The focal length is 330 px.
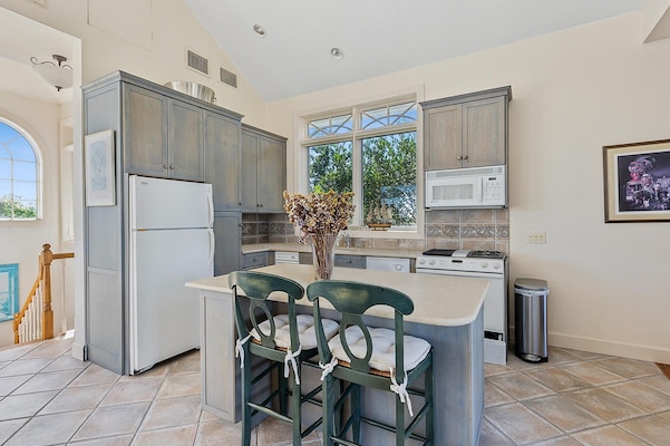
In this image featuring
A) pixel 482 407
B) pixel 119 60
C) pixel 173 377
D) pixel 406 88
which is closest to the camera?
pixel 482 407

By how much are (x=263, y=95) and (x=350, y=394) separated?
4.63 metres

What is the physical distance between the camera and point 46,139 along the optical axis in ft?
17.4

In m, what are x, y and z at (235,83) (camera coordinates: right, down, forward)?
(-1.44, -2.04, 4.75)

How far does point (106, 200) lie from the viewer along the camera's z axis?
277 cm

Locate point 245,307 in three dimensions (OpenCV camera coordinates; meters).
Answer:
(-0.56, 0.53, 2.03)

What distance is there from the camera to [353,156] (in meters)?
4.57

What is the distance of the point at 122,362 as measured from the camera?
106 inches

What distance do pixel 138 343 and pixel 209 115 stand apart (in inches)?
91.6

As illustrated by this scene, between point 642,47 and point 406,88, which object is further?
point 406,88

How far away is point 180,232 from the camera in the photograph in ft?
9.95

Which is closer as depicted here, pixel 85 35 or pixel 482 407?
pixel 482 407

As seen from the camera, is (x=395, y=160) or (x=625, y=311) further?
(x=395, y=160)

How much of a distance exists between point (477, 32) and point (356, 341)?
3.52m

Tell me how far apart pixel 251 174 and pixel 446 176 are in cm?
252

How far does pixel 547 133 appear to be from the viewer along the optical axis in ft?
10.9

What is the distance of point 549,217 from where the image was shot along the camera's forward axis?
10.9 ft

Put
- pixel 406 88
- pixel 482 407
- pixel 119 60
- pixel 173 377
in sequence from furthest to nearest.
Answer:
pixel 406 88, pixel 119 60, pixel 173 377, pixel 482 407

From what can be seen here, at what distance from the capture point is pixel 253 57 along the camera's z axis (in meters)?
4.53

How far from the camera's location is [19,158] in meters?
5.11

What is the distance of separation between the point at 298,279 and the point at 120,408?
1538mm

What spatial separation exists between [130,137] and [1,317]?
4571mm

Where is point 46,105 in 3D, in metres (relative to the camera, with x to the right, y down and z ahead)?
(-4.73, -1.93, 5.33)
